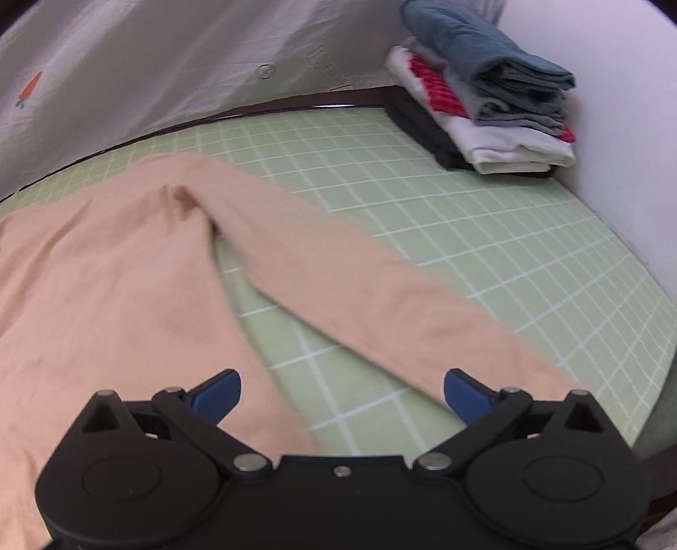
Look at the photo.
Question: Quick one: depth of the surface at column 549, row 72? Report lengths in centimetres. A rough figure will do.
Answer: Roughly 30 cm.

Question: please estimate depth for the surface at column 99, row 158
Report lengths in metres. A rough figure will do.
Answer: Roughly 0.37 m.

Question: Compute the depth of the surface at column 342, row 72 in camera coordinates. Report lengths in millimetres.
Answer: Roughly 472 mm.

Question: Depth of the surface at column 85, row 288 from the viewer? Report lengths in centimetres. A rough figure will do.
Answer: Roughly 20 cm.

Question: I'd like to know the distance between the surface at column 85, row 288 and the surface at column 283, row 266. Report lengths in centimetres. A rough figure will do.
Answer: Roughly 18 cm.

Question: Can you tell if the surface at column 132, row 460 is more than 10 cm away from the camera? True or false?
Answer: False.

